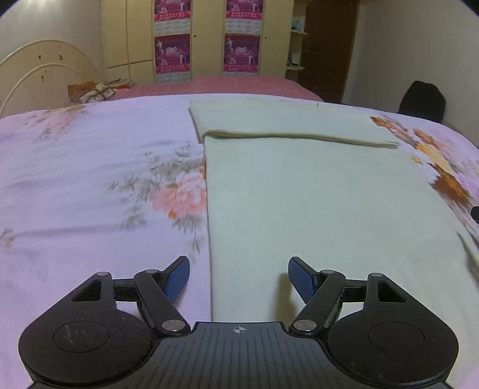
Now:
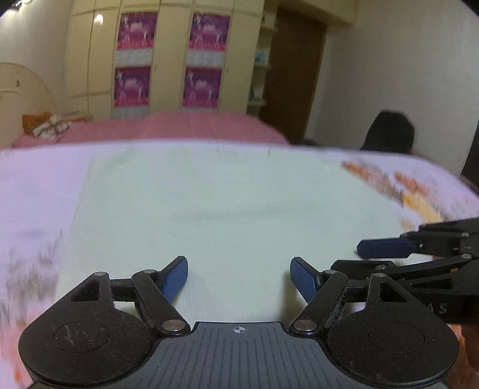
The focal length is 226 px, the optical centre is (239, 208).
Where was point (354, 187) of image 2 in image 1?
[380, 131]
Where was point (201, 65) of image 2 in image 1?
[239, 32]
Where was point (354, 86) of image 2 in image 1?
[389, 55]
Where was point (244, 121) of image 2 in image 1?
[284, 84]
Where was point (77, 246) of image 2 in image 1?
[198, 148]
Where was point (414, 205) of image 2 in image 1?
[428, 151]
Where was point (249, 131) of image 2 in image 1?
[291, 93]
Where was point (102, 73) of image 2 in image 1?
[141, 42]
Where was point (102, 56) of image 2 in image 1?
[140, 27]
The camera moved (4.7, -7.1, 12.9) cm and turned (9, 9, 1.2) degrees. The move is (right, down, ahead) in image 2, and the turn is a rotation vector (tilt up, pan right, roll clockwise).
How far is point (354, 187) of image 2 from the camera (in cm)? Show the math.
Same point in image 1: (380, 131)
Lens distortion: too large to triangulate
Depth ≈ 33.7 cm
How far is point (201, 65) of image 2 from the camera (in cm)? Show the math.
Same point in image 1: (239, 32)
Lens distortion: too large to triangulate
Depth ≈ 192.5 cm
